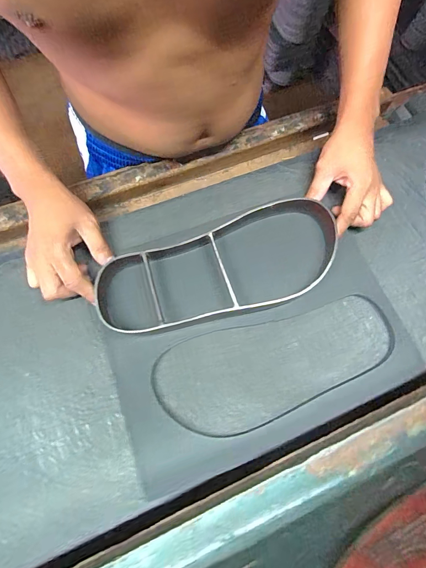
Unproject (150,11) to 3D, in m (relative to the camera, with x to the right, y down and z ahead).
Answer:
(-0.048, -0.211, 0.223)

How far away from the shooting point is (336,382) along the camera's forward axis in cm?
37.9

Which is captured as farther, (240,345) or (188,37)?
(240,345)

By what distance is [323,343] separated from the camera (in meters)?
0.394

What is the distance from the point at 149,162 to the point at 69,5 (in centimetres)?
26.0

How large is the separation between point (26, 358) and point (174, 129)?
1.053 ft

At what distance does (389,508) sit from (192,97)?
39.4 cm

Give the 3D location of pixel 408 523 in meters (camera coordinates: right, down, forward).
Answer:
(0.117, 0.139, 0.200)

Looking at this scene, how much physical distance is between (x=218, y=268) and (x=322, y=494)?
241 mm

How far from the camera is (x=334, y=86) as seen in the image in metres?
1.474

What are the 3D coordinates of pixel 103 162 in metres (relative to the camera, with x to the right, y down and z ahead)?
(-0.170, -0.194, 0.485)

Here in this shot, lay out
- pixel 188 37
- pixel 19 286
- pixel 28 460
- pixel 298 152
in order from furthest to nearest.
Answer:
pixel 298 152
pixel 19 286
pixel 28 460
pixel 188 37

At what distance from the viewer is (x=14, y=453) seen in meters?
0.365

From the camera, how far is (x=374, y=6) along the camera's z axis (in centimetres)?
32.3

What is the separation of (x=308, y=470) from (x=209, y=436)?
127 millimetres

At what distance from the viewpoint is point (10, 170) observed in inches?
14.75

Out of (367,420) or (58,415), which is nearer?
(367,420)

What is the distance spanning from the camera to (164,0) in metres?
0.216

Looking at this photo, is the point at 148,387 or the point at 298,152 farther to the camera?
the point at 298,152

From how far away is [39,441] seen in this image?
0.367m

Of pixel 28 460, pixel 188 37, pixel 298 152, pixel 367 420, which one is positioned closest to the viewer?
pixel 188 37

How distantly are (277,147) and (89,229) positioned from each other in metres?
0.342

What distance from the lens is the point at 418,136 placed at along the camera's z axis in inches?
18.36
